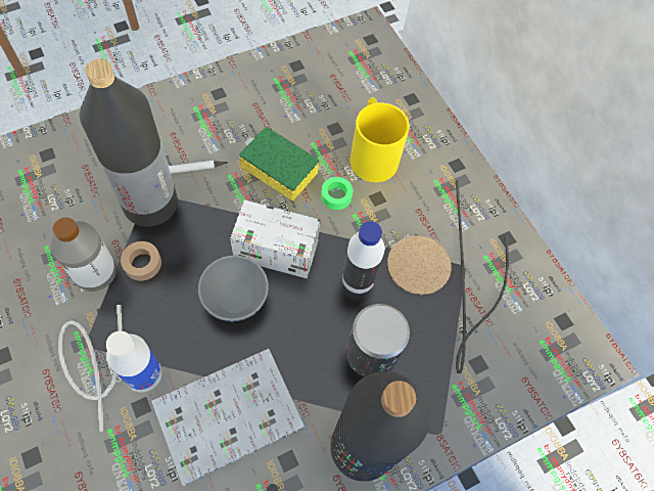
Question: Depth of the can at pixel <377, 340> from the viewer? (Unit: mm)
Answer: Its depth is about 814 mm.

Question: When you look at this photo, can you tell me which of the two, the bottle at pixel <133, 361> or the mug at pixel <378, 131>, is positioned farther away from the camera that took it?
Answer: Looks like the mug.

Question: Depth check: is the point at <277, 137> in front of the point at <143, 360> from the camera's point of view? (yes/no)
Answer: No

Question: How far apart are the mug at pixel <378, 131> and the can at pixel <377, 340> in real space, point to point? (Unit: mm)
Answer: Straight line: 390 mm.

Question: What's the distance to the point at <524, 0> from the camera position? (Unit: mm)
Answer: The camera is 967 mm from the point at <524, 0>.

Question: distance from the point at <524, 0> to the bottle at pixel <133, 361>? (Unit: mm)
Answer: Best guess: 768 mm.

